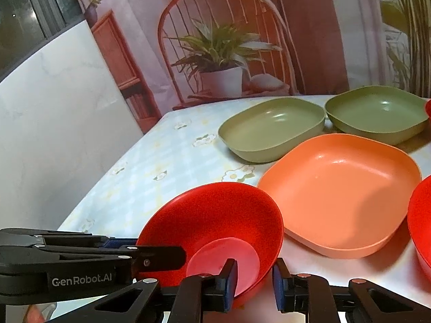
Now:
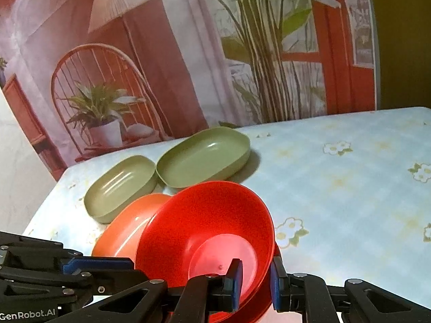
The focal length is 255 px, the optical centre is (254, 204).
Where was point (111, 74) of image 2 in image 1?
[244, 16]
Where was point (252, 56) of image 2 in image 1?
[410, 26]
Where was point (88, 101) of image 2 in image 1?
[206, 43]
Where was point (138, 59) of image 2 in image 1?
[282, 3]
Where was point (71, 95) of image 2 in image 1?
[185, 35]
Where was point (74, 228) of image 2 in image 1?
[195, 167]
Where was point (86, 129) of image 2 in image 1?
[197, 73]
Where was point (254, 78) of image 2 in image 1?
[410, 48]
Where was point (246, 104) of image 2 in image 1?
[395, 74]
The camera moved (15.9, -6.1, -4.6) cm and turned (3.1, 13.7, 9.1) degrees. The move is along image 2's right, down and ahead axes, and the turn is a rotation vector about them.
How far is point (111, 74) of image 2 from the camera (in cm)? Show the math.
In image 1: (244, 16)
Lens distortion: too large to triangulate
Estimated depth: about 50.5 cm
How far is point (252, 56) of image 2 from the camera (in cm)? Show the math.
In image 1: (410, 26)
Lens distortion: too large to triangulate
Estimated depth: about 44.2 cm
